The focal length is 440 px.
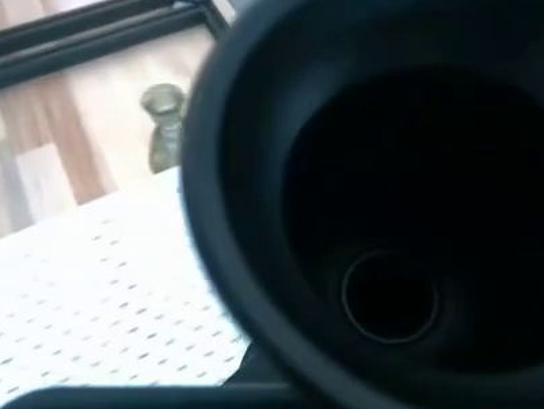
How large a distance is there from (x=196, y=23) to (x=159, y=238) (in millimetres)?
416

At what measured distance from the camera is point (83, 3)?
2.023ft

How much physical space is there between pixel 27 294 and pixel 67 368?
51mm

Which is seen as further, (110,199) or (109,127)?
(109,127)

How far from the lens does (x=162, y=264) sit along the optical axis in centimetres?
26.6

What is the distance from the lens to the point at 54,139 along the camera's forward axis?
0.51 meters

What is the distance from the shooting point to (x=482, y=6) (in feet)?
0.23

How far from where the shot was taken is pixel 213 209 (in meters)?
0.05

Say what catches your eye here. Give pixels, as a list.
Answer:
- black candle stick holder (437, 208)

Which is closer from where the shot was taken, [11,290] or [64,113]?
[11,290]

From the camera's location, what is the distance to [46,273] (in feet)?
0.86

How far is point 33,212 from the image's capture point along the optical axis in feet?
1.52

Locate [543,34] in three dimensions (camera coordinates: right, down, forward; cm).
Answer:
(4.4, -2.7, 6.9)

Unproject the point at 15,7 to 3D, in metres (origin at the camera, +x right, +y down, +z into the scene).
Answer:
(-0.338, -0.260, 0.617)

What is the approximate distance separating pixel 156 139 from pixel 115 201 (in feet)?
0.61

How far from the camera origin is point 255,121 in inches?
2.45

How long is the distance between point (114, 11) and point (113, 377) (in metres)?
0.51

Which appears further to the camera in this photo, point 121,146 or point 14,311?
point 121,146
